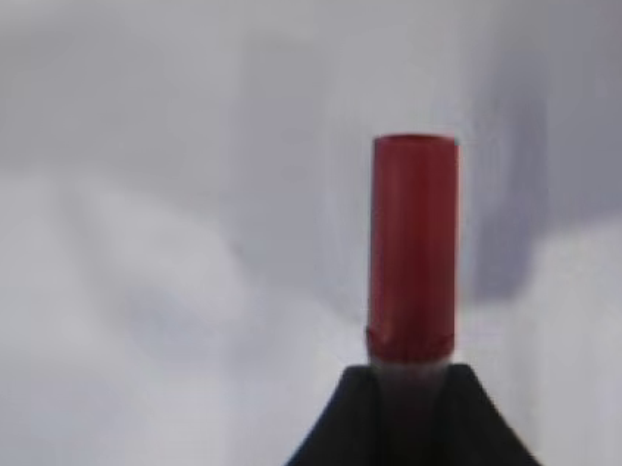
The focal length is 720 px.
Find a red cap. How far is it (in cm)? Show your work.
Location: (415, 181)
Edge pixels: (409, 362), (417, 133)
Size in pixels = sqrt((417 - 409)^2 + (362 - 133)^2) = 229 px
Real size: about 3.3 cm
Distance from the camera = focal length * real size / size in pixels = 720 * 3.3 / 229 = 10.4 cm
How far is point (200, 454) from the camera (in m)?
0.156
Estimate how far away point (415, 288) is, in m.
0.103
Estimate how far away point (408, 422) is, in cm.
10.7
